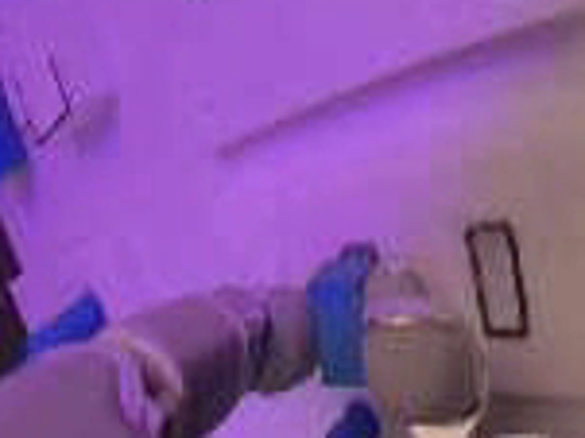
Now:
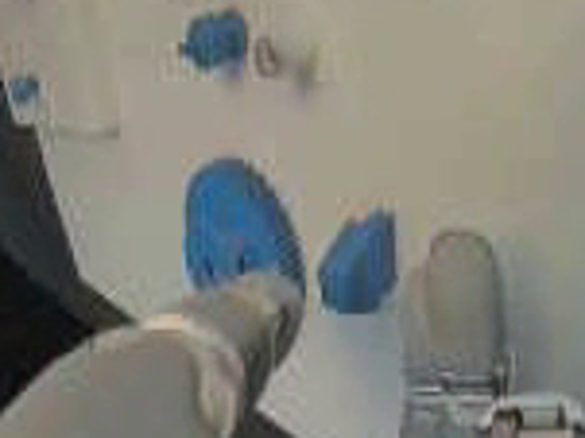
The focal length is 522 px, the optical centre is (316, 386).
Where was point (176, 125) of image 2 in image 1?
out of view
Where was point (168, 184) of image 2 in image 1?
out of view
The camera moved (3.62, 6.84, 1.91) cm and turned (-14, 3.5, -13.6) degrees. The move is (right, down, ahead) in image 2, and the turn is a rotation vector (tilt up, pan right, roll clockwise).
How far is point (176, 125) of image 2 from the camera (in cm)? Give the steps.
Same point in image 1: out of view, so can't triangulate
Depth by eye ≈ 21.3 cm
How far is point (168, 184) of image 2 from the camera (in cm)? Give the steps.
Same point in image 1: out of view, so can't triangulate
Depth by eye ≈ 24.2 cm
